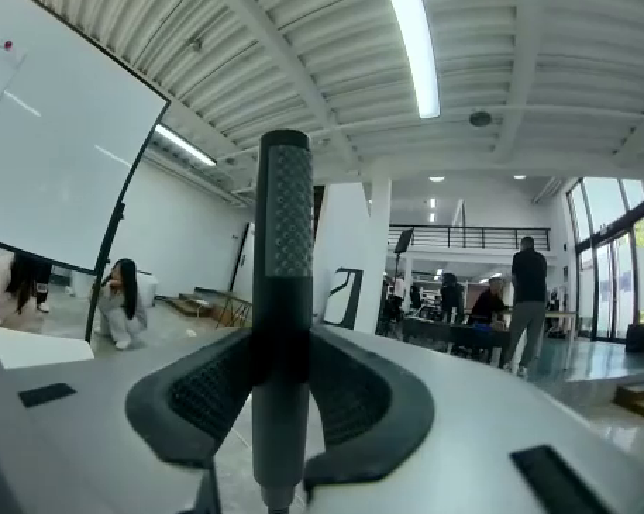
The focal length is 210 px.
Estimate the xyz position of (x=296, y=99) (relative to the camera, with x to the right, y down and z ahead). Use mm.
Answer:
(-230, -1755, 1973)

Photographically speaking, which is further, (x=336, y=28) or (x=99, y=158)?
(x=336, y=28)

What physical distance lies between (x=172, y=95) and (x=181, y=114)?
1.014ft

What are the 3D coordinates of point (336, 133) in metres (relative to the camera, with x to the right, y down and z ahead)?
(0.211, -1.477, 2.312)

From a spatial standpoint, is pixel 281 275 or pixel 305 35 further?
pixel 305 35

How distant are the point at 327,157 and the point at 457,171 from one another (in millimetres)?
1838

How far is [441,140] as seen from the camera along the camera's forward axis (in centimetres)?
229.8

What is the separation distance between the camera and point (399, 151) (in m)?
2.678

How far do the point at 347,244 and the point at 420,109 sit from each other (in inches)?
111.47

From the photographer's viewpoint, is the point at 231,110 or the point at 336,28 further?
the point at 231,110

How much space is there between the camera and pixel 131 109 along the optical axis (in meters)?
0.567

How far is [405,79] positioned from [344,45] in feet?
2.150

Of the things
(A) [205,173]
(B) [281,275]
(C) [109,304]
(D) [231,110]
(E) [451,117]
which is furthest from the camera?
(A) [205,173]

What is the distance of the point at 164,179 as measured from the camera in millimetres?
3285

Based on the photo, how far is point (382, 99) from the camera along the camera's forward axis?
6.067 feet

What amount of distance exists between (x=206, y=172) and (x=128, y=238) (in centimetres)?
210.7

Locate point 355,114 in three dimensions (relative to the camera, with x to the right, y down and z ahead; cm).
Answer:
(44.3, -160.6, 213.0)

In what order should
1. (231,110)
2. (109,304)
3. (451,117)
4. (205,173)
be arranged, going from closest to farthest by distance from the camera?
(109,304), (451,117), (231,110), (205,173)

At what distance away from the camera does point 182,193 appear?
369.7 centimetres

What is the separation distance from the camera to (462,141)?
7.331 ft

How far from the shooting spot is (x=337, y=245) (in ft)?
12.374

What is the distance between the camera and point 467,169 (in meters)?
2.375

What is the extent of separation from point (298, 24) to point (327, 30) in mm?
250
